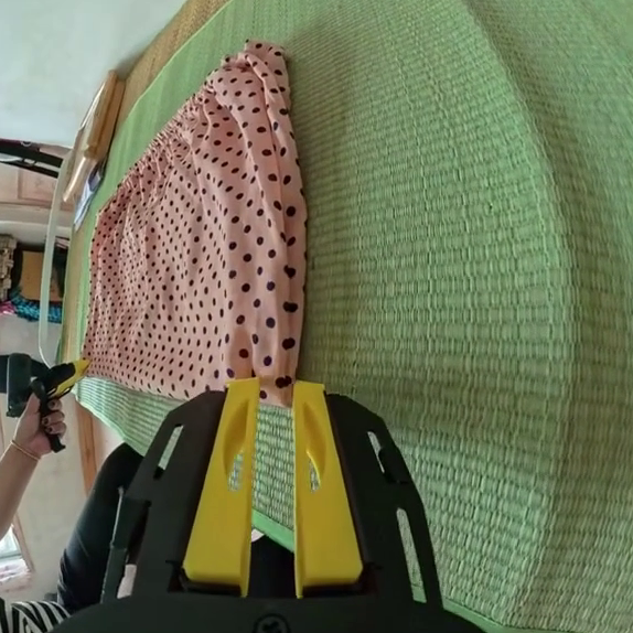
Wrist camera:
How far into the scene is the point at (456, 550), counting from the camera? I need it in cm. 11.0 cm
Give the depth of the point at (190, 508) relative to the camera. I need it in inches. 2.3 in
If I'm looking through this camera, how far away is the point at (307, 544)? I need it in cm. 5.7 cm
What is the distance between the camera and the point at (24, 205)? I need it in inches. 53.6 in
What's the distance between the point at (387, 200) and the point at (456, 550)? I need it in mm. 181 mm
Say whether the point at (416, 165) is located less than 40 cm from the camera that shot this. Yes
